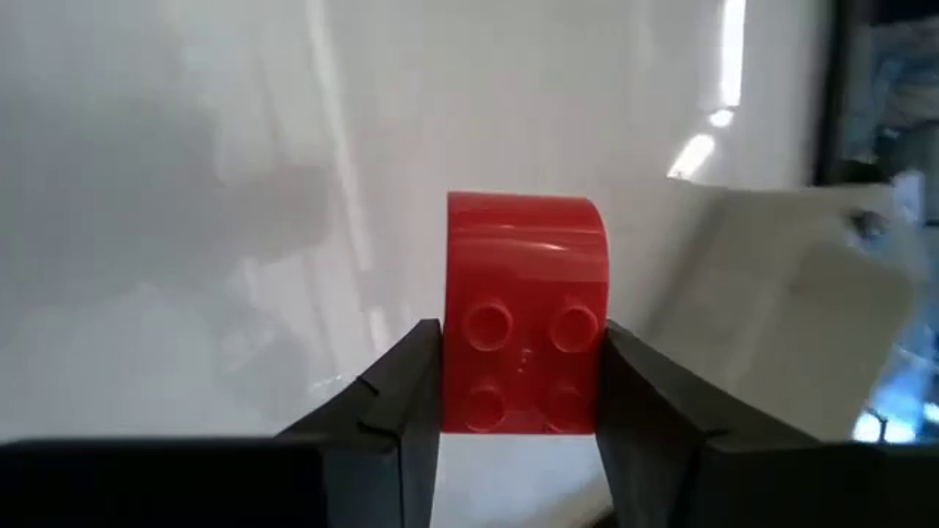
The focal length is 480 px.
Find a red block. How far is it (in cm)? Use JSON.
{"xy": [525, 241], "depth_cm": 9.1}
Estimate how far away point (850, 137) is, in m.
0.368
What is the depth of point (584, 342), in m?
0.092
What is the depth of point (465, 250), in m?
0.092
